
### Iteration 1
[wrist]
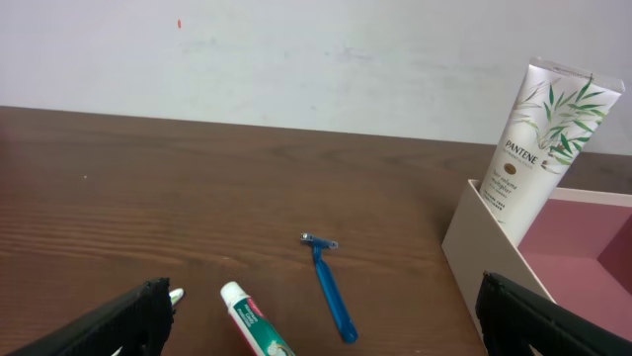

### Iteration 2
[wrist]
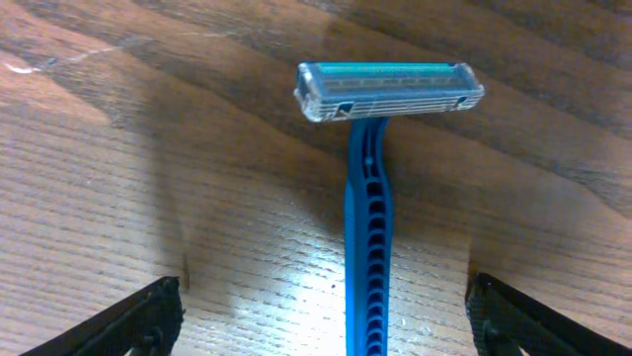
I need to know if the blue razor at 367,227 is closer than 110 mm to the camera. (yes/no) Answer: yes
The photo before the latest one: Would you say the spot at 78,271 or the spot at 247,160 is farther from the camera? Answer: the spot at 247,160
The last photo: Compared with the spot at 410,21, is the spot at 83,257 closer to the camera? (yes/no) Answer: no
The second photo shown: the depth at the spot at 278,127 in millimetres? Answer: It's 86 mm away.
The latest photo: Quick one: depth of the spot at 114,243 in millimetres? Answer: 98 mm or so.
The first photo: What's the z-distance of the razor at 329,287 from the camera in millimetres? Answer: It's 302 mm away.
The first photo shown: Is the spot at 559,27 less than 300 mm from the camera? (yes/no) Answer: no
